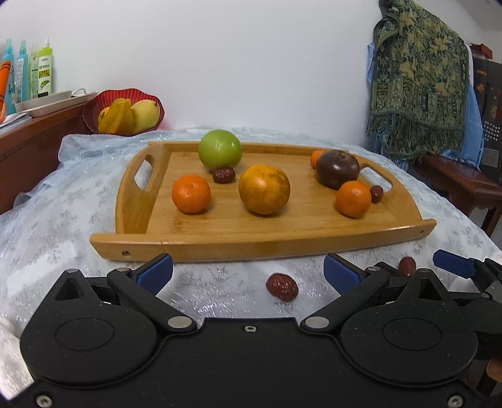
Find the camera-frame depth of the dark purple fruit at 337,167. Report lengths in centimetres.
Estimated at 30.5 cm.
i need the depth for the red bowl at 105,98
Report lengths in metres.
About 0.522 m.
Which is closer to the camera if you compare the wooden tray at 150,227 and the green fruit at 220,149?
The wooden tray is in front.
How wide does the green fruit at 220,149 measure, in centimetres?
Around 5.8 cm, I'd say.
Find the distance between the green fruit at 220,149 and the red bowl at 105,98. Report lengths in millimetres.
Straight line: 479 mm.
